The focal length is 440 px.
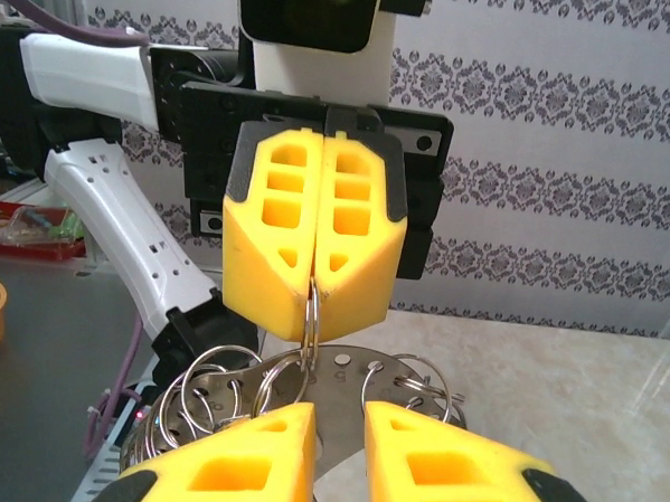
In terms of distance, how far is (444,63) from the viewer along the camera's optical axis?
1.943ft

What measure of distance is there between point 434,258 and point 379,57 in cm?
60.5

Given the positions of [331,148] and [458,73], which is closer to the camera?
[331,148]

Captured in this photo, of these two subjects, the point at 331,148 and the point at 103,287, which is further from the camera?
the point at 103,287

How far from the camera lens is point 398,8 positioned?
0.141 m

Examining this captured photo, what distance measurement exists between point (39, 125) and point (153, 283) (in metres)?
0.167

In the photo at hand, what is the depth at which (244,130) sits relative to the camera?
0.136 metres

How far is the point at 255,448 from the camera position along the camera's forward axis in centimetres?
7.0

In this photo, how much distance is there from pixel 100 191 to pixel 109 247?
0.050m

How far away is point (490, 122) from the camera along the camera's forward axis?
628mm

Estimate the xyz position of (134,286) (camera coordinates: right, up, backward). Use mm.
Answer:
(-180, -32, -395)

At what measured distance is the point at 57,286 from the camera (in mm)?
644

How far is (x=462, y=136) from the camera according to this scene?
639mm

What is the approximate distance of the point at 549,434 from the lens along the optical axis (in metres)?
0.509

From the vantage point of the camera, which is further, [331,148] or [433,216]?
[433,216]

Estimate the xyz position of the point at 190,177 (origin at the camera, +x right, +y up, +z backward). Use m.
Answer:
(-0.054, 0.028, -0.166)

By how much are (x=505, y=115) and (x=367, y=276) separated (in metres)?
0.596
